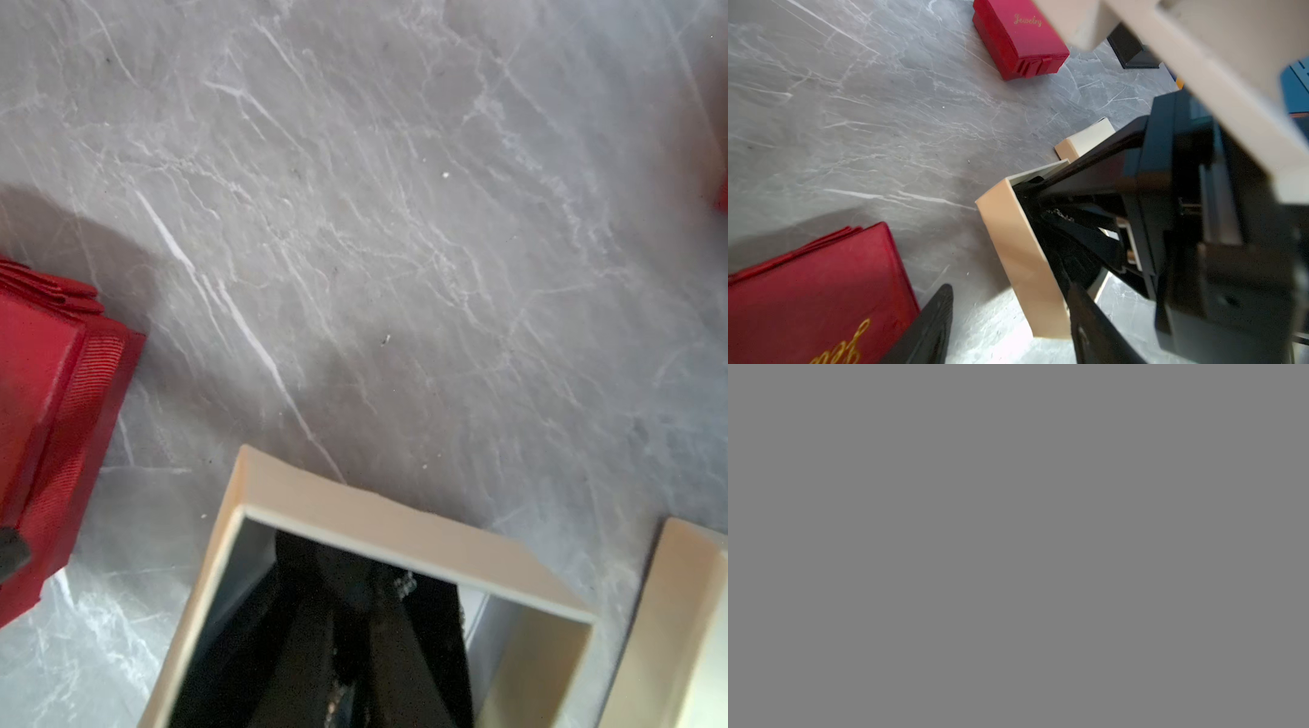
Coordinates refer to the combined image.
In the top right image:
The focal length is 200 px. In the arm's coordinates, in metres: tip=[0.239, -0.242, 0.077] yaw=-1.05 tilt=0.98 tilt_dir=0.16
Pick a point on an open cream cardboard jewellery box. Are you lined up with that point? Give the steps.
Open cream cardboard jewellery box: at (1017, 252)
Spot straight below the gripper: (971, 287)
Offset right in the picture ≈ 0.011 m
Offset up in the picture ≈ 0.019 m
Picture right, in the arm's axes = (cos(yaw), sin(yaw)) = (cos(-1.05), sin(-1.05)) = (0.498, -0.867)
Picture up, in the arm's axes = (-sin(yaw), cos(yaw)) = (0.867, 0.498)
Move = offset right · picture right + offset up · picture up = 0.011 · (0.498, -0.867) + 0.019 · (0.867, 0.498) = (0.022, 0.000) m
New position = tip + move = (0.239, -0.242) + (0.022, 0.000) = (0.261, -0.242) m
Length of the move = √(0.022² + 0.000²) = 0.022 m
Lined up (within 0.02 m)? 0.022 ≥ 0.02, so no
